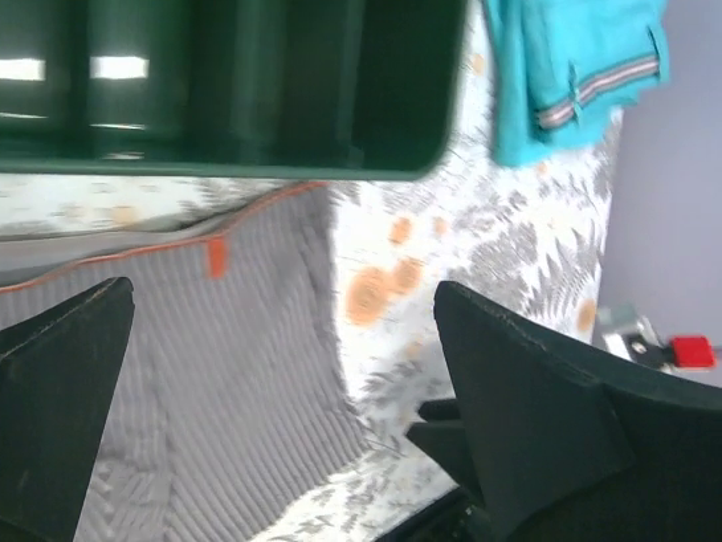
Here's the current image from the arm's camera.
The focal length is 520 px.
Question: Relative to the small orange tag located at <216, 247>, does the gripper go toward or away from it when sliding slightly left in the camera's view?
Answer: toward

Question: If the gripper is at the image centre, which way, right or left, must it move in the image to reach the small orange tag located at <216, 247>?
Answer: left

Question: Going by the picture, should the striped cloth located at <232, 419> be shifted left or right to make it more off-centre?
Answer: left

